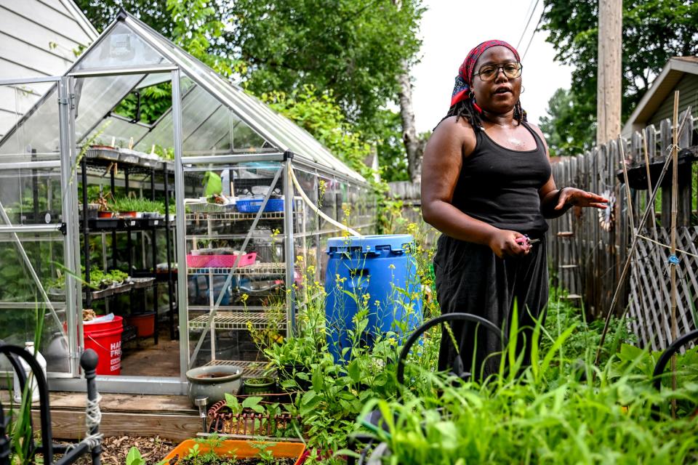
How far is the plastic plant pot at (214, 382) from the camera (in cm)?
328.3
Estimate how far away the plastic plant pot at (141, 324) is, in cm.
552.0
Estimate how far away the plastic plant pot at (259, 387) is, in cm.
332.8
